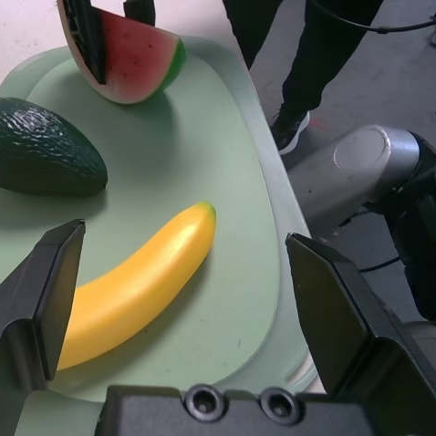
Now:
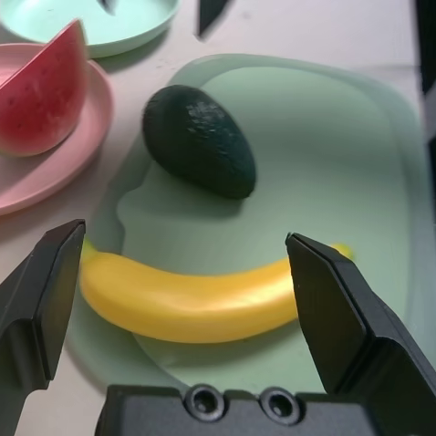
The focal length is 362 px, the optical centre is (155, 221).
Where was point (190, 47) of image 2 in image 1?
[9, 54]
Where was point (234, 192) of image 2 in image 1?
[89, 188]
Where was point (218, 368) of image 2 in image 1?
[124, 371]
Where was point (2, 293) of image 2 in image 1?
on the gripper
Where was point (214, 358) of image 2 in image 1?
[118, 363]
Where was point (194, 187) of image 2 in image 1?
[51, 197]
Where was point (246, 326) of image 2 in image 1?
[130, 321]
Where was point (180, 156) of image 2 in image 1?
[17, 173]
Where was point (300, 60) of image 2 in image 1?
hidden
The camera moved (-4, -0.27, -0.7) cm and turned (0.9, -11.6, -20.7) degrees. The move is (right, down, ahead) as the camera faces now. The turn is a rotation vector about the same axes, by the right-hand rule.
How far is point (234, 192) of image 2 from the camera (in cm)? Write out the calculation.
Same point in image 1: (89, 188)
Lens distortion: small
Without the rotation = (89, 188) rotated by (-0.9, 11.6, 20.7) degrees = (176, 186)
Parallax in x = 176 − 234 = -58 px
Pixels from centre = 176 − 155 = 21 px
Depth = (focal length × move right − pixels from centre × move ahead) ÷ parallax = (362 × (-4) − 21 × (-0.7)) ÷ (-58) = (-1448 − (-14.7)) ÷ (-58) = -1433.3 ÷ (-58) = 24.7 cm
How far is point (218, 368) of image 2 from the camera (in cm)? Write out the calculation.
Same point in image 1: (124, 371)
Lens distortion: small
Without the rotation = (124, 371) rotated by (-0.9, 11.6, 20.7) degrees = (144, 368)
Parallax in x = 144 − 218 = -74 px
Pixels from centre = 144 − 155 = -11 px
Depth = (focal length × move right − pixels from centre × move ahead) ÷ parallax = (362 × (-4) − (-11) × (-0.7)) ÷ (-74) = (-1448 − 7.7) ÷ (-74) = -1455.7 ÷ (-74) = 19.7 cm
